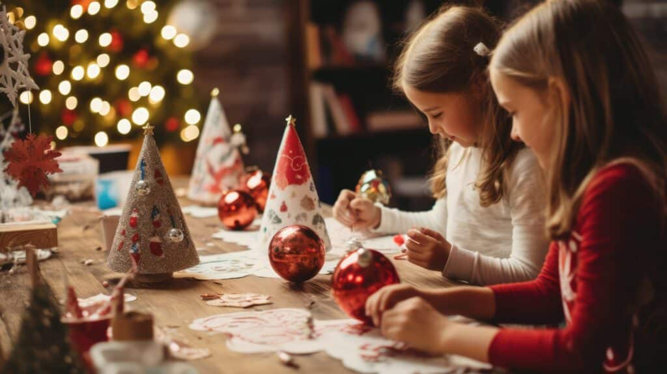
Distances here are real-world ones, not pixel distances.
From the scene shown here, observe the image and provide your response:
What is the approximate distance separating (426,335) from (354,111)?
327 cm

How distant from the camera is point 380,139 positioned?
4328 millimetres

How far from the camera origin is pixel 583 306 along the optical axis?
2.89ft

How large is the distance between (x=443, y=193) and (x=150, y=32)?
206 cm

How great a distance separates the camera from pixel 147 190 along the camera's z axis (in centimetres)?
131

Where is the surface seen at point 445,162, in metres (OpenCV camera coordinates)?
(0.27, -0.06, 1.74)

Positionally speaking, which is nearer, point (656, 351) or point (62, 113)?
point (656, 351)

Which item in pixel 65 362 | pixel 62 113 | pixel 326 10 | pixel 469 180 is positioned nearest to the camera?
pixel 65 362

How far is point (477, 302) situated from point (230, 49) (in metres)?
3.23

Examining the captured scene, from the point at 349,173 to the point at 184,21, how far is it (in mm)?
1268

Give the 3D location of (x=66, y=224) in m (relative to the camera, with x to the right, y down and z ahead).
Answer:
(-0.73, 0.10, 1.98)

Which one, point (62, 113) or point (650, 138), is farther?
point (62, 113)

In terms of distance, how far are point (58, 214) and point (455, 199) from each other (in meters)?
1.10

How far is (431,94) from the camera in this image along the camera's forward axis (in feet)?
4.91

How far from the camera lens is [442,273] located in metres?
1.34

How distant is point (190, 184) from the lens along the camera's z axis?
7.57ft

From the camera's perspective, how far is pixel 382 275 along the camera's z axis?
1062mm

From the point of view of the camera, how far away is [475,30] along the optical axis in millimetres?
1513

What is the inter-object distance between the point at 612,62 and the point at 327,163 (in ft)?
10.6

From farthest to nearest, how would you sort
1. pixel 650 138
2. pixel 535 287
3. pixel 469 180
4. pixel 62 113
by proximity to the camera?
pixel 62 113 → pixel 469 180 → pixel 535 287 → pixel 650 138

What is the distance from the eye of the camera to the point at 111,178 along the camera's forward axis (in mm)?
2152

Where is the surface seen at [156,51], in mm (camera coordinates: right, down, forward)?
(-829, -631, 3361)

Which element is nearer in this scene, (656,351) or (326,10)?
(656,351)
